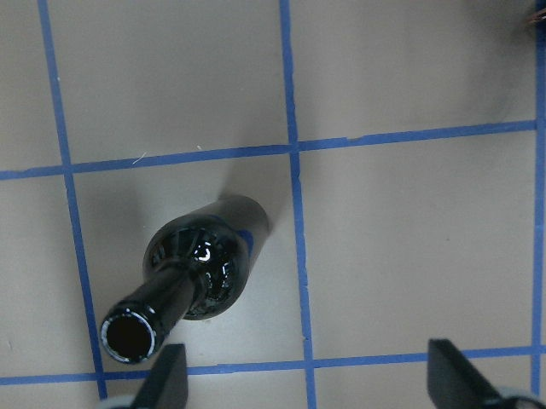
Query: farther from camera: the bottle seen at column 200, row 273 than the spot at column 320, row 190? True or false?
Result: False
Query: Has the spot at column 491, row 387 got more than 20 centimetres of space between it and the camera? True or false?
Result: False
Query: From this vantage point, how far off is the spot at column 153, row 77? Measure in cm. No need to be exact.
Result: Roughly 40 centimetres.
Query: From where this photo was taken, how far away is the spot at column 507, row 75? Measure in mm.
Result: It's 382 millimetres away.
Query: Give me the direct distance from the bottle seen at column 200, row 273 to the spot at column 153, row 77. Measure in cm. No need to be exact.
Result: I'd say 26 centimetres.
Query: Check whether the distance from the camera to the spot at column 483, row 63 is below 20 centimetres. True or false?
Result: False
